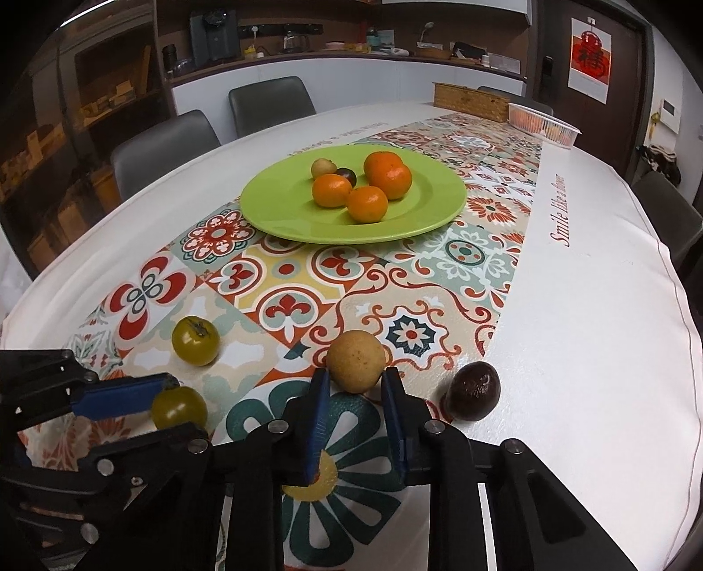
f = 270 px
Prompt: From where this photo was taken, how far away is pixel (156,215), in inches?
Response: Roughly 11.2 in

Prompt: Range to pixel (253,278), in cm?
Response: Roughly 18.7 cm

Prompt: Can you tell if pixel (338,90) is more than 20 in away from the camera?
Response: Yep

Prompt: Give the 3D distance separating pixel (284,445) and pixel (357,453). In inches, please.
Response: Roughly 1.9 in

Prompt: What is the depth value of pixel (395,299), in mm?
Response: Roughly 169 mm

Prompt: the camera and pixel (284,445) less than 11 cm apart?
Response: Yep

